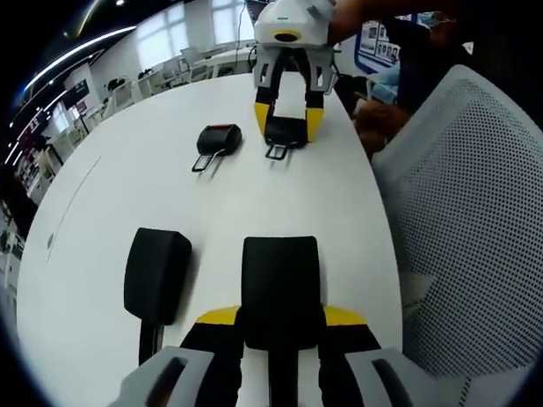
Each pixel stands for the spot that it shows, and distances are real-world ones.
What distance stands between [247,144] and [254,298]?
0.642 ft

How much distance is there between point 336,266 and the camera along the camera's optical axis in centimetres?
13.8

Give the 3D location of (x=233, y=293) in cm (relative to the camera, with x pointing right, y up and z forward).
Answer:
(-3.0, -6.8, 12.9)

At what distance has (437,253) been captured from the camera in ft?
0.39

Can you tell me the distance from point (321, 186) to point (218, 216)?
107 mm

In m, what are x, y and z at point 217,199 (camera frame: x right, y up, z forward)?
(-0.055, 0.004, 0.184)

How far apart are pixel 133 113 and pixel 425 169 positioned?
750 millimetres

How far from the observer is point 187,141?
25.9 cm

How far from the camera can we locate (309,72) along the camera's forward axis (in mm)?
198

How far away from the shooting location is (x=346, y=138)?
0.25 metres

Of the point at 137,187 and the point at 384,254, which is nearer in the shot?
the point at 384,254

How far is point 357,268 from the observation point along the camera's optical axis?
0.14 meters

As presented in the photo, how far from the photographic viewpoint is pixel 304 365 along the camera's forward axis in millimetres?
93

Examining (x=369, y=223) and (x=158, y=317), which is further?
(x=369, y=223)

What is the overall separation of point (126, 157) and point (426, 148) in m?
0.45

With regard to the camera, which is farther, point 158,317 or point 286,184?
point 286,184

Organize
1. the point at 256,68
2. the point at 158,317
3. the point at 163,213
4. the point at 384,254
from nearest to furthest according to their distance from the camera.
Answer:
the point at 158,317 → the point at 384,254 → the point at 163,213 → the point at 256,68

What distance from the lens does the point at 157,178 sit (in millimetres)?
212

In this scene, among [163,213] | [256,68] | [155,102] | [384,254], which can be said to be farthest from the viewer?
[155,102]

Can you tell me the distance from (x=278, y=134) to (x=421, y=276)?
0.23 meters

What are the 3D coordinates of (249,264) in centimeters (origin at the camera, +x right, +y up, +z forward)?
(-1.4, -3.7, 10.9)

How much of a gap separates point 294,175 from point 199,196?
0.10 m

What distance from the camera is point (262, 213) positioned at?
0.566 feet
